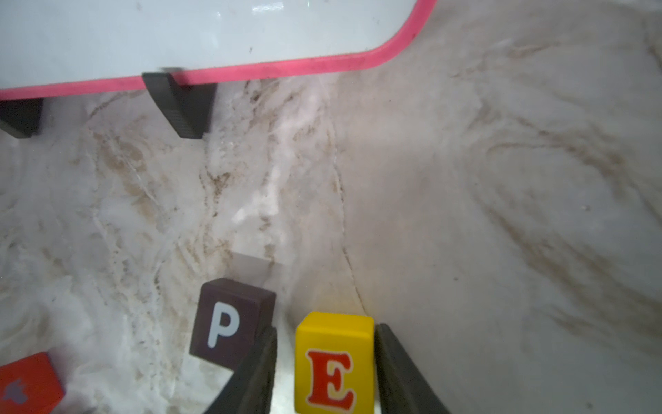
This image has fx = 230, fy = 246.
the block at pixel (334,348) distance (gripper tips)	1.4 cm
